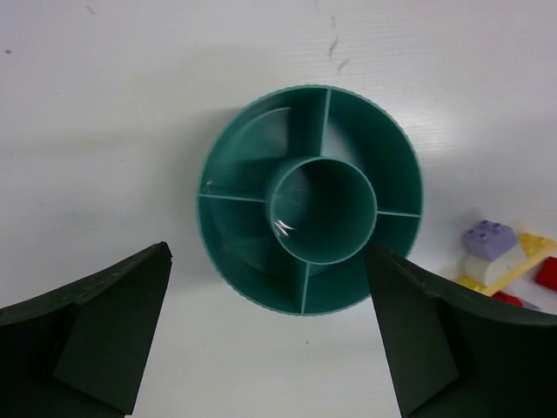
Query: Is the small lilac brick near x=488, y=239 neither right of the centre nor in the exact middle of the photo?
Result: no
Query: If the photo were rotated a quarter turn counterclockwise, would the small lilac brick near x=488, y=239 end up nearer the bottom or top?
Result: top
